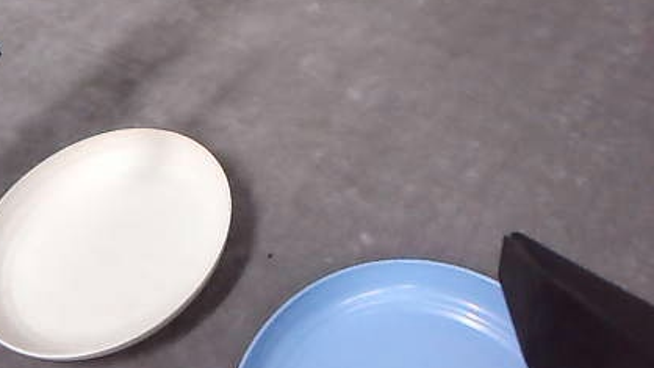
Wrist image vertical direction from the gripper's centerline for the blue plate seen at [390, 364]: down
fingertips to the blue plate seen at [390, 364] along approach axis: 22.2 centimetres
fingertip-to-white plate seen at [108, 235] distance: 43.4 centimetres
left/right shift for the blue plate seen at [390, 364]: 8.6 centimetres right
